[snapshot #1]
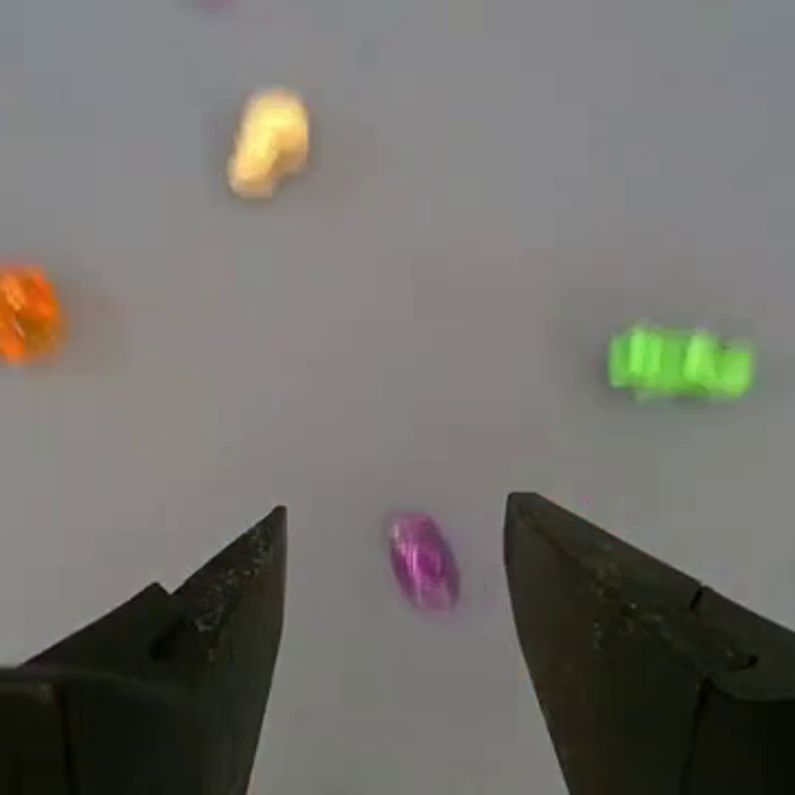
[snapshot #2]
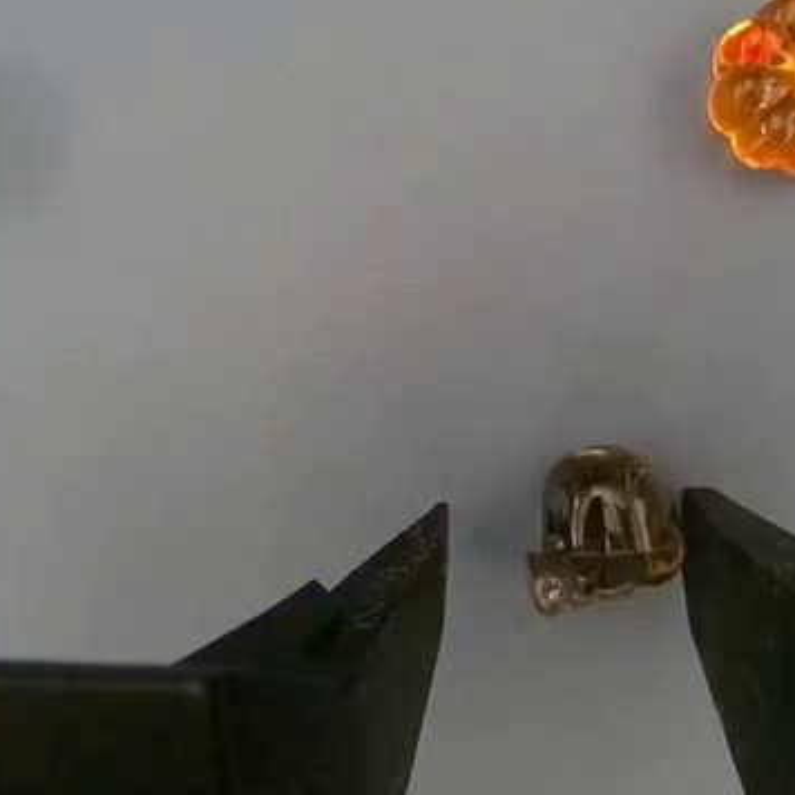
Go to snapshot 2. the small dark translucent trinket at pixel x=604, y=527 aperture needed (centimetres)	1.9
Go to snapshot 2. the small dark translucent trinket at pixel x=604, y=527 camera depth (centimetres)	9.6
